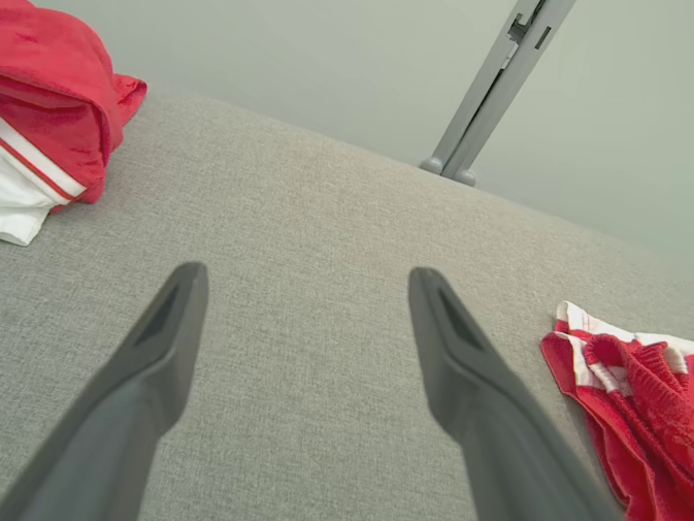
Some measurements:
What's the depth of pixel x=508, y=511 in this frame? 6.6 centimetres
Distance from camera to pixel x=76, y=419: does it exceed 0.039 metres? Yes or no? yes
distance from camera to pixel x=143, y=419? 7.0 centimetres
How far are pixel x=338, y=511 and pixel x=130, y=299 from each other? 15.5 centimetres
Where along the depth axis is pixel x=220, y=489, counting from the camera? 22.5 centimetres
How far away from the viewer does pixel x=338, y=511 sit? 24.1 centimetres
